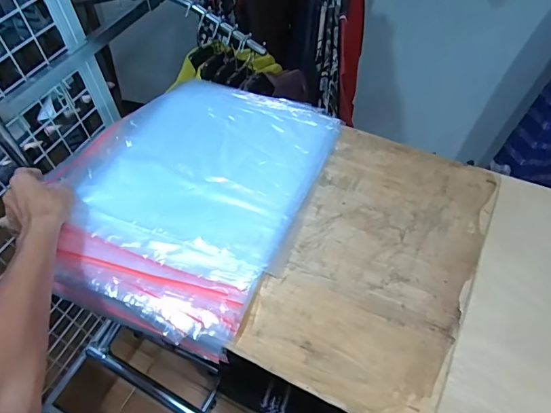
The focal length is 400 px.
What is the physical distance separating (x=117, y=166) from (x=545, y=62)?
59.65 inches

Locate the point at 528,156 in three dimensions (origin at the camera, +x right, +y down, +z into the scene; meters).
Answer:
(0.875, -0.173, 1.375)

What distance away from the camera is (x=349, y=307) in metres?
0.511

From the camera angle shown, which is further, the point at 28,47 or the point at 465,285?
the point at 28,47

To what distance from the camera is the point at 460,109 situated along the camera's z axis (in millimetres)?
1596

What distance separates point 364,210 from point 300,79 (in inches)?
20.94

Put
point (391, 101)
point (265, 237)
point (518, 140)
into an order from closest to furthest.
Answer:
point (265, 237) → point (518, 140) → point (391, 101)

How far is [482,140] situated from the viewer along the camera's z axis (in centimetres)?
161.7

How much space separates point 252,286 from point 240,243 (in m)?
0.073

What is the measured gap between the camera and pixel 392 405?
0.441 m

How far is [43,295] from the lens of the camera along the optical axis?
0.425m

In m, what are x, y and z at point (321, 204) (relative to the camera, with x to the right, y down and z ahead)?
(0.070, -0.003, 0.604)

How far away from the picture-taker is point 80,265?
52.6 centimetres

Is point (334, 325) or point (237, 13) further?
point (237, 13)

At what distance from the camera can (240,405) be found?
1335 millimetres

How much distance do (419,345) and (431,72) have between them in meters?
1.367

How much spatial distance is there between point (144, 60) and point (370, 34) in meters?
1.175

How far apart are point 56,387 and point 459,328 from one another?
104.6 cm

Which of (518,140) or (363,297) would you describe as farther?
(518,140)

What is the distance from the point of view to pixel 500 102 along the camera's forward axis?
1.538 metres

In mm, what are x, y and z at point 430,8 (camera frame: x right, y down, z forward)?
(569, -725, 1456)

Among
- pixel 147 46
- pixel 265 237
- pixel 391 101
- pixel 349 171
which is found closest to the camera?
pixel 265 237

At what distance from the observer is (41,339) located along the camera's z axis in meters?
0.390
